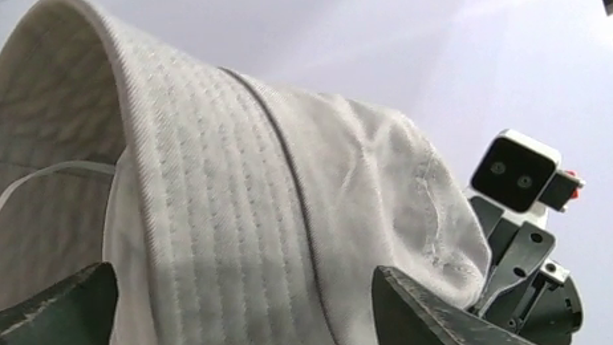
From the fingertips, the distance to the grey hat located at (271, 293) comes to 14 mm.
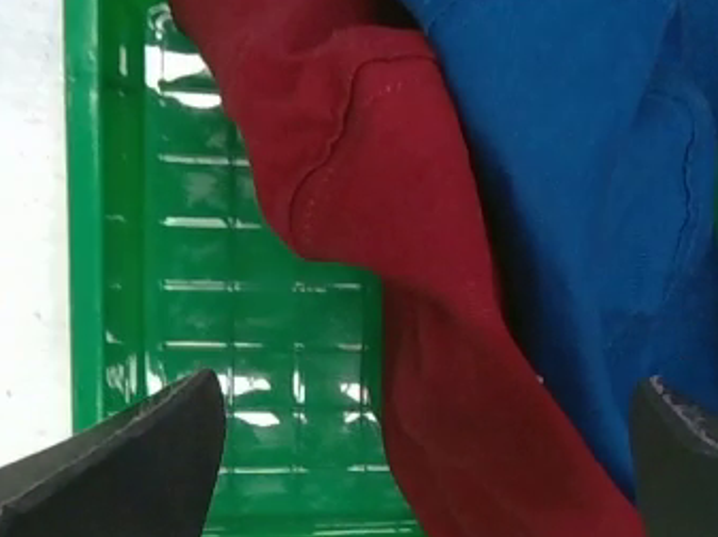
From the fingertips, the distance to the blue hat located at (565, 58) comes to 85 mm.
